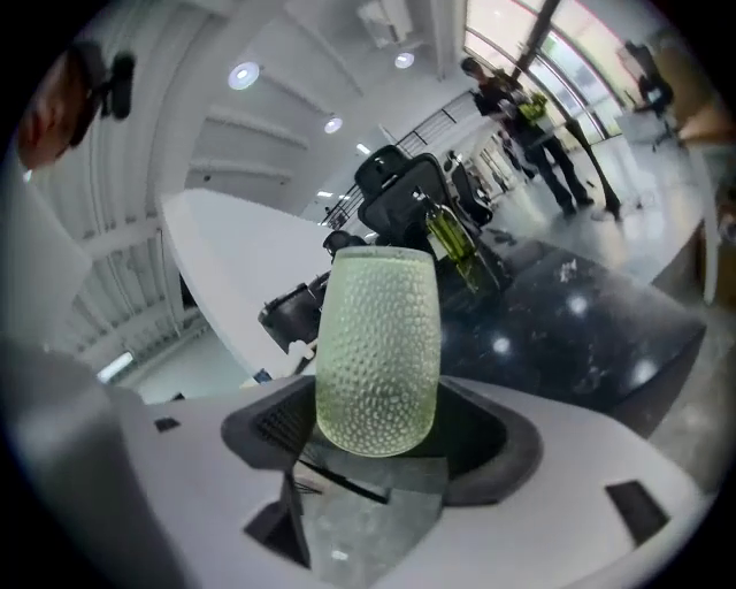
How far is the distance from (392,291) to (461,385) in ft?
0.184

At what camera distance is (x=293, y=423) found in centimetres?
6.7

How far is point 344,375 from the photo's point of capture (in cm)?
7.6

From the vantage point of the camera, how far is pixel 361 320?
77 mm

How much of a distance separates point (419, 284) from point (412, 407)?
0.060 m

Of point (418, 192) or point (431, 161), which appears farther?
point (431, 161)

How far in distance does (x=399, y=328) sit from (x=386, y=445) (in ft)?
0.201

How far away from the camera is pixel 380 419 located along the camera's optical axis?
0.072m

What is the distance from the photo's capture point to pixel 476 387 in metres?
0.067

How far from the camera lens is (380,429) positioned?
0.233 feet

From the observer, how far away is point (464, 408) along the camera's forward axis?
2.42 inches

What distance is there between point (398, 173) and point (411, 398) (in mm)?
920

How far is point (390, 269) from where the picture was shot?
0.079 meters

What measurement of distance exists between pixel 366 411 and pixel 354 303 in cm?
5.2

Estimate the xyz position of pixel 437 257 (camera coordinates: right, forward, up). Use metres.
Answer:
(0.384, 0.936, 0.199)

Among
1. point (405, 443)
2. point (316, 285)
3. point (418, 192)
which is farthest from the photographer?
point (316, 285)

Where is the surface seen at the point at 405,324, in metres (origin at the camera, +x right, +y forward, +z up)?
(0.016, 0.076, -0.015)

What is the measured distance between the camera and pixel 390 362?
7.4 centimetres

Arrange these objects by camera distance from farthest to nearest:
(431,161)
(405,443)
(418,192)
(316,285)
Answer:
(316,285), (431,161), (418,192), (405,443)

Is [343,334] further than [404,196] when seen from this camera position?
No

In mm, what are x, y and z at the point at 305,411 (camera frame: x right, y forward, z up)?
(-33, 77, -62)

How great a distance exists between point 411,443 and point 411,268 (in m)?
0.091

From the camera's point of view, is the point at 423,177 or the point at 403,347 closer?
the point at 403,347
